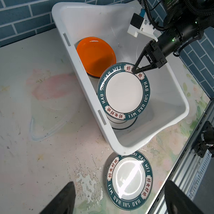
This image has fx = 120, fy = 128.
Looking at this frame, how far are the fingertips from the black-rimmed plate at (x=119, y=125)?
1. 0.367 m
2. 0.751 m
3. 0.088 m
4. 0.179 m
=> 1
